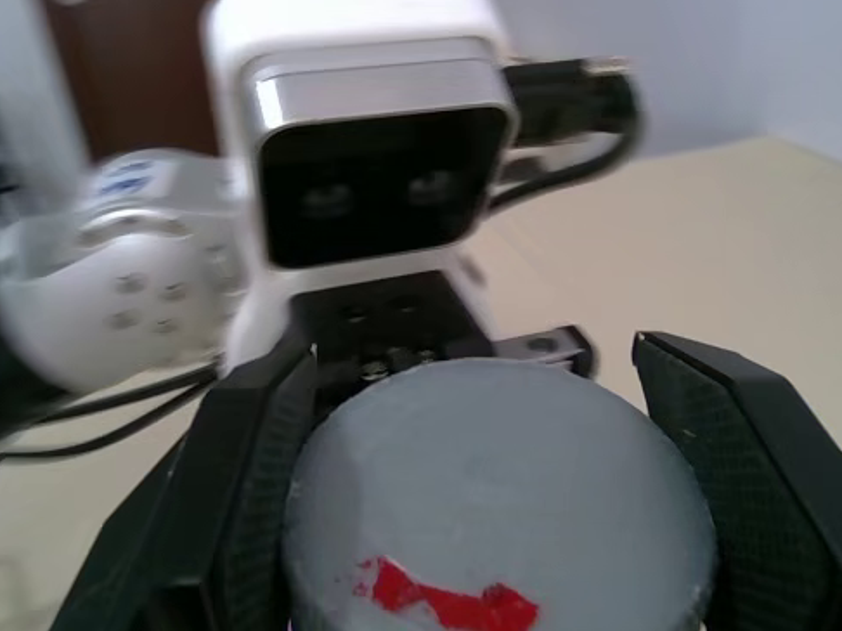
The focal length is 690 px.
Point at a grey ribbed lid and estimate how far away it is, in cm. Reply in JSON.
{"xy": [479, 474], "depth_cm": 7.9}
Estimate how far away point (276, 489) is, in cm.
7.4
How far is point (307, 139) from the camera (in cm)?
10.6
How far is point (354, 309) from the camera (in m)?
0.144
